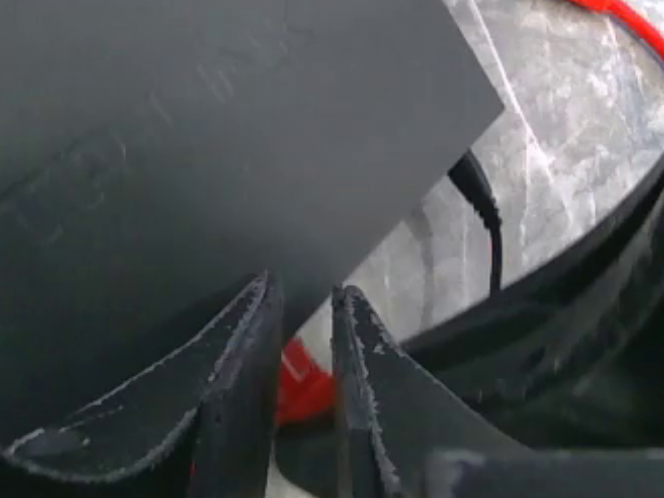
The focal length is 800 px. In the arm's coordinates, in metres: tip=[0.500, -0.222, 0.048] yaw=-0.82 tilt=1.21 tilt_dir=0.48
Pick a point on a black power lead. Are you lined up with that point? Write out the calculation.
Black power lead: at (468, 175)
Where the gripper would land, going straight down: (301, 299)
Offset right in the picture ~ 0.062 m
Offset up in the picture ~ 0.040 m
Picture right, in the arm's axes = (cos(yaw), sin(yaw)) = (cos(-0.82), sin(-0.82)) = (0.682, -0.731)
Picture up, in the arm's axes = (-sin(yaw), cos(yaw)) = (0.731, 0.682)
Move = offset right * picture right + offset up * picture up = 0.062 * (0.682, -0.731) + 0.040 * (0.731, 0.682) = (0.072, -0.018) m
Target = tip + move = (0.500, -0.222) + (0.072, -0.018) = (0.572, -0.240) m
Distance to move = sqrt(0.072**2 + (-0.018)**2) = 0.074 m
Lined up (within 0.02 m)? 0.074 >= 0.02, so no
